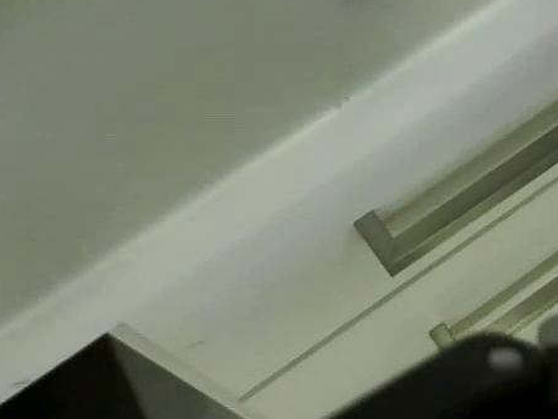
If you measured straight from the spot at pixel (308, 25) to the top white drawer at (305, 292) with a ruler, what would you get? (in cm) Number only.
16.7
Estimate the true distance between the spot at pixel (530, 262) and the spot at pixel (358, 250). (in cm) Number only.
14.5
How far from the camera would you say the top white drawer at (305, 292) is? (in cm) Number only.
49.2
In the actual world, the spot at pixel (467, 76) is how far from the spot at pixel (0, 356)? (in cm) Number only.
22.1
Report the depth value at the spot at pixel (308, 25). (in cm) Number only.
37.6
